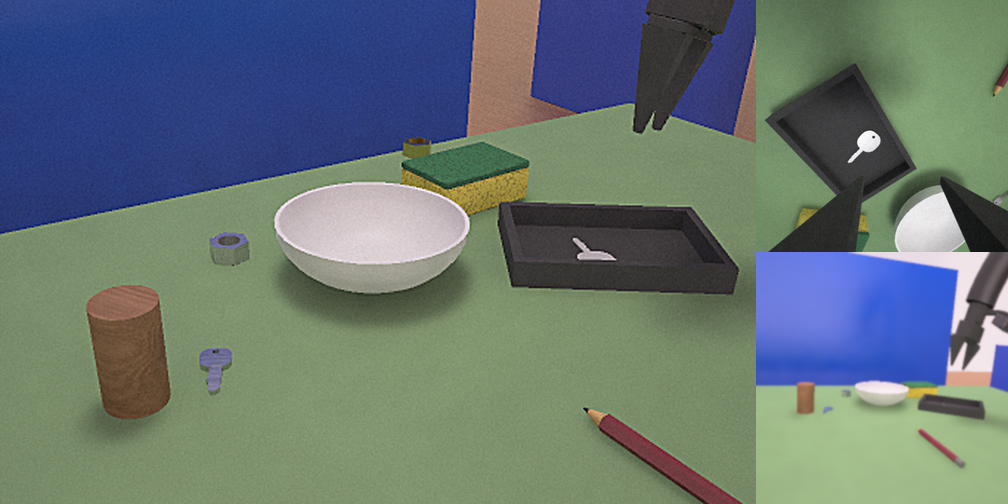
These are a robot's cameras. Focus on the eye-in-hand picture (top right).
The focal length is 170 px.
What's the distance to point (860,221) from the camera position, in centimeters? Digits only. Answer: 25
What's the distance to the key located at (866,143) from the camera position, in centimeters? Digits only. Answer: 21
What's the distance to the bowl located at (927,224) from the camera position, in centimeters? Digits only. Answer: 30
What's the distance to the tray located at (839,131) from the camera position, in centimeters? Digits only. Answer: 20
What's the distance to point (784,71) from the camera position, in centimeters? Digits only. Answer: 17
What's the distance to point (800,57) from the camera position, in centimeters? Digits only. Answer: 17
